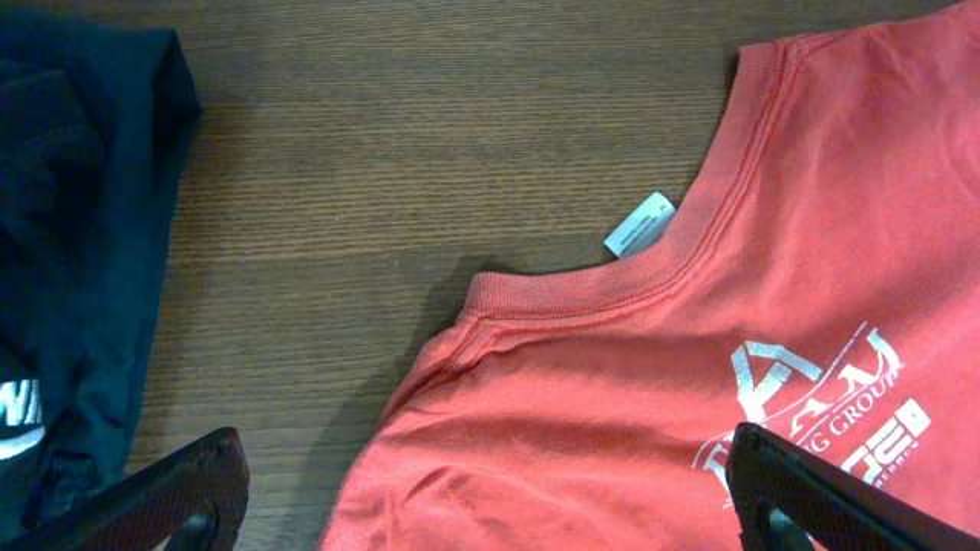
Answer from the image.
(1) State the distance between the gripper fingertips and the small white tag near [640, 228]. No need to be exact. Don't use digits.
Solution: One hundred forty-eight millimetres
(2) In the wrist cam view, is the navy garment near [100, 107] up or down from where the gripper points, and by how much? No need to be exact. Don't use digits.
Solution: Fifty-one millimetres up
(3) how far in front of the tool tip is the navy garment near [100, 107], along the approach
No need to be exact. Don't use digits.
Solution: Ninety-six millimetres
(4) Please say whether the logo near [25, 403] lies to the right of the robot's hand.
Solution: No
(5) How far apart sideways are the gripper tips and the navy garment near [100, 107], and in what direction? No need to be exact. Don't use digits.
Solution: One hundred twenty-six millimetres to the left
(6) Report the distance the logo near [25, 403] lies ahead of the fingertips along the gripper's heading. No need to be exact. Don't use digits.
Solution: Fifty-five millimetres
